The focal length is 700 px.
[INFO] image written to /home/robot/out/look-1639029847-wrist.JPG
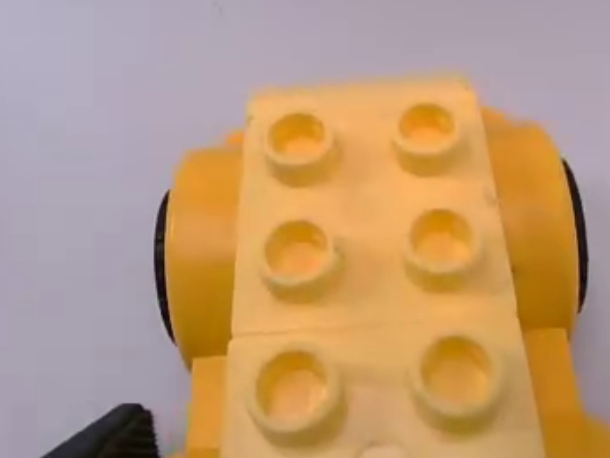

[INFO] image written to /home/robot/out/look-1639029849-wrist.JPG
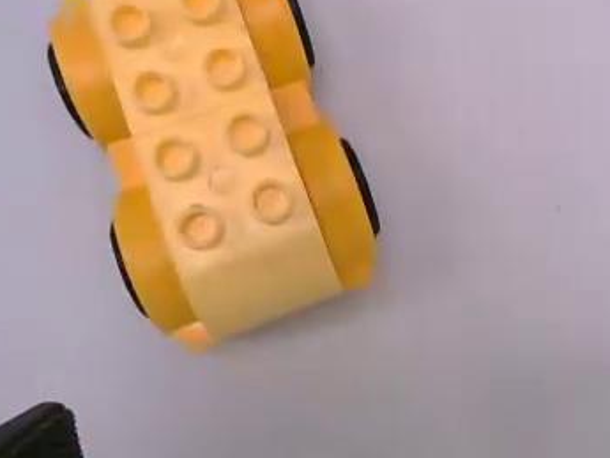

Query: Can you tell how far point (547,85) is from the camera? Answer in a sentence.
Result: That's 194mm.
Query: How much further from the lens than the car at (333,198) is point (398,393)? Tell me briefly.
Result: Roughly 27mm.
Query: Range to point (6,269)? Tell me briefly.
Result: About 194mm.
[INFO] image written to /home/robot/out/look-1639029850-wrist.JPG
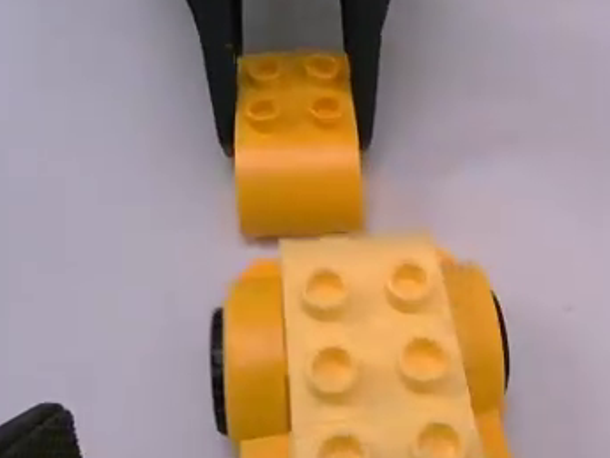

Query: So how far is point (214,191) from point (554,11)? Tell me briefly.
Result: Estimated: 153mm.
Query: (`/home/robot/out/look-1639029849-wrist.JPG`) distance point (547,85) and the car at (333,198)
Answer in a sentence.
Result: That's roughly 80mm.
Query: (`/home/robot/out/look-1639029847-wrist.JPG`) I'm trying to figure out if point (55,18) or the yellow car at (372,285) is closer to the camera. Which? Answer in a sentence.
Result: The yellow car at (372,285) is nearer.
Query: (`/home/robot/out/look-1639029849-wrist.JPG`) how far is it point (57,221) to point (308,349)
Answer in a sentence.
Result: I'd say 75mm.
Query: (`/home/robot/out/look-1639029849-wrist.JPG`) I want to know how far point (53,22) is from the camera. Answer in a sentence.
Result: Its depth is about 170mm.
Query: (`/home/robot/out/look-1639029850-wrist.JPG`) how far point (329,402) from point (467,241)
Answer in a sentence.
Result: They're about 85mm apart.
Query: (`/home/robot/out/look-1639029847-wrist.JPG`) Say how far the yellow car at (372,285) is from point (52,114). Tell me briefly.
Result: Approximately 106mm.
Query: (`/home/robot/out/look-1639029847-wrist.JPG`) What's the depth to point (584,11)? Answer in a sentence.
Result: I'd estimate 153mm.
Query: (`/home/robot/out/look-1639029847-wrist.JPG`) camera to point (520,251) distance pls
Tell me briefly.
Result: About 89mm.
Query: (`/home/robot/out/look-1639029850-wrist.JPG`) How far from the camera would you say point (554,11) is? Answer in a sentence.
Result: It's roughly 257mm from the lens.
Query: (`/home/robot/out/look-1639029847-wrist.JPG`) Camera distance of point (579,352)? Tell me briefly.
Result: 110mm or so.
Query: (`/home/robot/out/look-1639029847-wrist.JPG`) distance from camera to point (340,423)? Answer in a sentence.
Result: I'd estimate 67mm.
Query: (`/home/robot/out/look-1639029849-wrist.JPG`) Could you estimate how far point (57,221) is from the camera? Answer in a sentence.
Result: I'd say 195mm.
